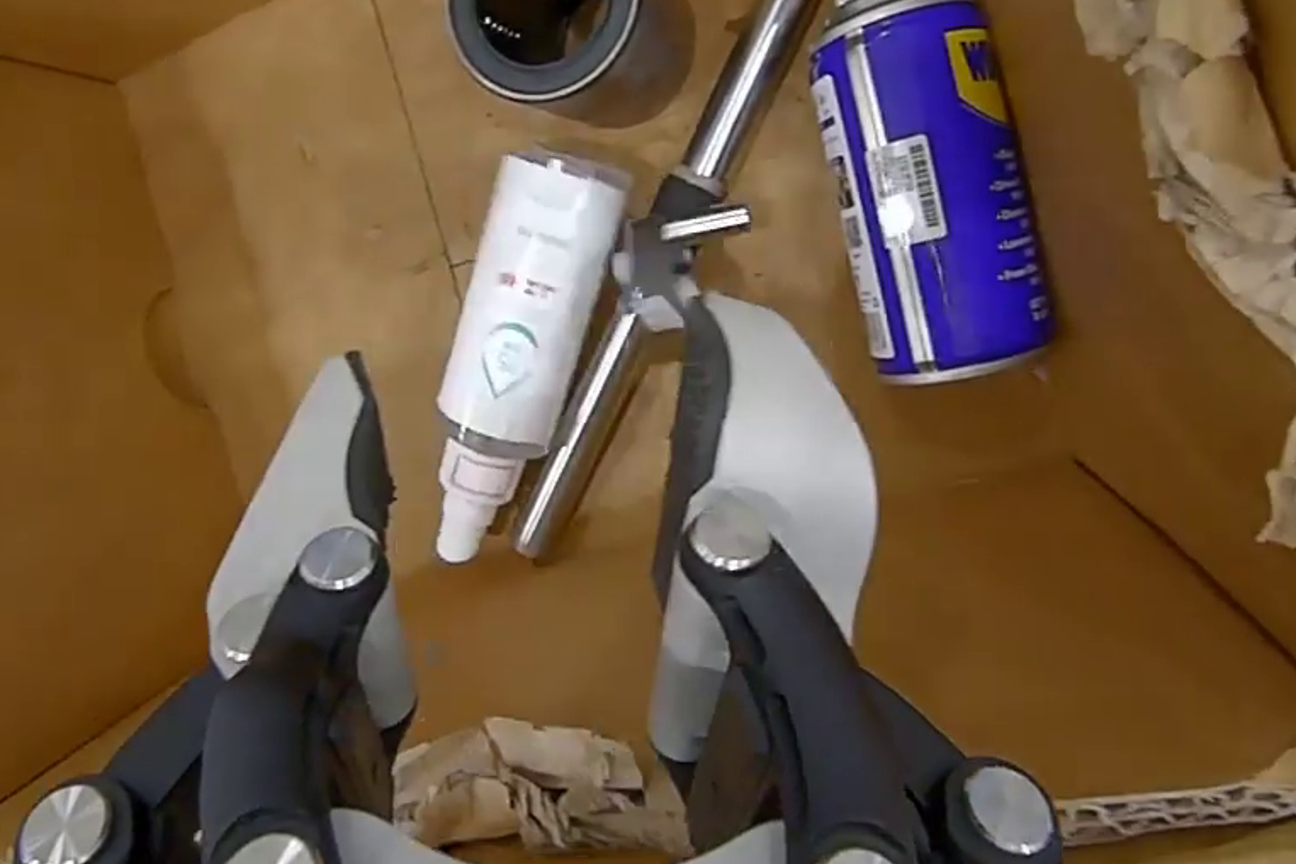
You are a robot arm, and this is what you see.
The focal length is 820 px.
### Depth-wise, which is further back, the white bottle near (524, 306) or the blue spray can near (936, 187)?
The white bottle, it's more distant.

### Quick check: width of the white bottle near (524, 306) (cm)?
Just about 3.8 cm.

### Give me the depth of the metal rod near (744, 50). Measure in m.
The camera is 0.238 m from the metal rod near (744, 50).

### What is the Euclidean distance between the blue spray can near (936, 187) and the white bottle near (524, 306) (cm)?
11.6 cm or so.

